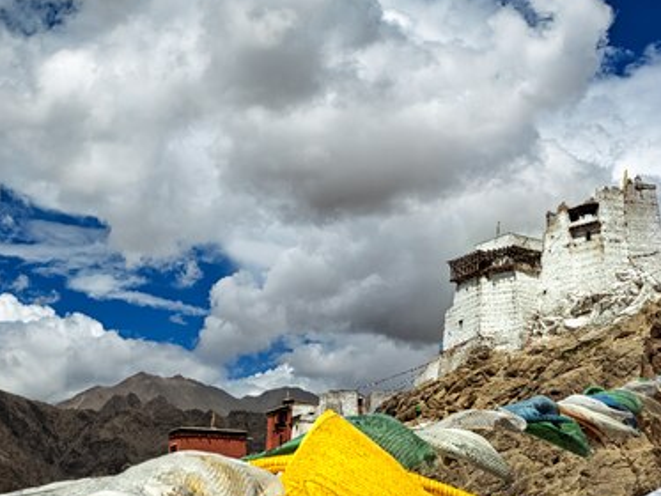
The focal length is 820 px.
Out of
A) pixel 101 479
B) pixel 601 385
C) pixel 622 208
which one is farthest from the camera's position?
pixel 622 208

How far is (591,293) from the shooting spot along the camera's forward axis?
44716mm

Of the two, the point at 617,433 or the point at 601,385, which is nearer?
the point at 617,433

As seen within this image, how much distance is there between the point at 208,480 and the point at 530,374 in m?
21.1

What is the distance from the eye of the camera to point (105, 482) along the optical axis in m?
3.40

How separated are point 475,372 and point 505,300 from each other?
22476 millimetres

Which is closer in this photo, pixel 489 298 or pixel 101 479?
pixel 101 479

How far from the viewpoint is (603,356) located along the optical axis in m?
21.5

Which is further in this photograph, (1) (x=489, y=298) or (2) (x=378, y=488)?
(1) (x=489, y=298)

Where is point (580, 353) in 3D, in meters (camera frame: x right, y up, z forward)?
(6.91, -2.96, 23.51)

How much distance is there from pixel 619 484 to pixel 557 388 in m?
5.92

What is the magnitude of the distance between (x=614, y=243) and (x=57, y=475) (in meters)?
56.5

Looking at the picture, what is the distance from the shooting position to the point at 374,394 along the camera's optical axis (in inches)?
1788

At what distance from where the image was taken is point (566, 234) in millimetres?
46480

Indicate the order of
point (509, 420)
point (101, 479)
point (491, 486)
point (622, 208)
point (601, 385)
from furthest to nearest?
point (622, 208) > point (601, 385) > point (491, 486) > point (509, 420) > point (101, 479)

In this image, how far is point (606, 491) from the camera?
14303 millimetres

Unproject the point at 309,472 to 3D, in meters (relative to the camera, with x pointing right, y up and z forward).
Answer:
(-0.10, -1.08, 3.92)

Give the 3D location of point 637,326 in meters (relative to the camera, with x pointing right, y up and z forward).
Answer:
(8.45, -2.22, 23.63)

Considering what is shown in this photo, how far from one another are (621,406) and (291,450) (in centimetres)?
362

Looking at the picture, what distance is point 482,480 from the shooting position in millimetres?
15063

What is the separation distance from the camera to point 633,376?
62.4 feet

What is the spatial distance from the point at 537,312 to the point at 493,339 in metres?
2.80

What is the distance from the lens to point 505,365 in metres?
25.8
